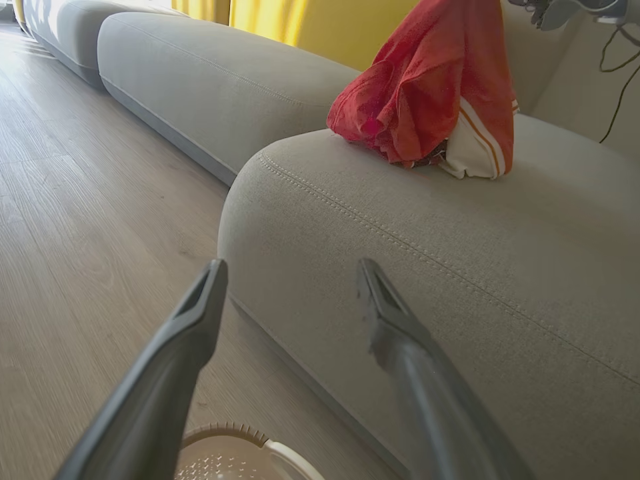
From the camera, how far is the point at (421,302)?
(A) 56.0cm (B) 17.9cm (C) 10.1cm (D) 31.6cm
D
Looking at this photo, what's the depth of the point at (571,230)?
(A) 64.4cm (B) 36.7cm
B
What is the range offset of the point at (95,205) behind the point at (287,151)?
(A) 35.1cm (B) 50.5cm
A
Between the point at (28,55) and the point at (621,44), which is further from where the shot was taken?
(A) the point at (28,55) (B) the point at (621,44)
A
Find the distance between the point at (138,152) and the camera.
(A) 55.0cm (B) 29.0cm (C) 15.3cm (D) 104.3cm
D
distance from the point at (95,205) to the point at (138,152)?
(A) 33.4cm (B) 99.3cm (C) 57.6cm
A
